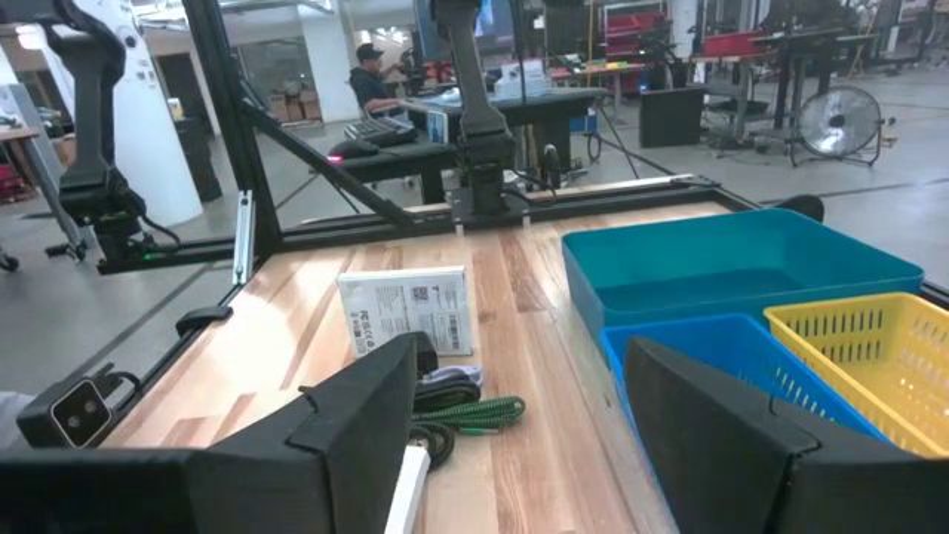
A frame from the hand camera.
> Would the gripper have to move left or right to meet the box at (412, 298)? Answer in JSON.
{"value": "left"}
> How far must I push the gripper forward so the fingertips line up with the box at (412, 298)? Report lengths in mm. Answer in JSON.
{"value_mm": 307}
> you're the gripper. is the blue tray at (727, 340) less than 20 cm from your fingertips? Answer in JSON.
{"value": false}
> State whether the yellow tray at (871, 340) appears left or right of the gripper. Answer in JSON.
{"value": "right"}
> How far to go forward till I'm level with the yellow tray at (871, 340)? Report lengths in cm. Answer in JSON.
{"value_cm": 22.9}
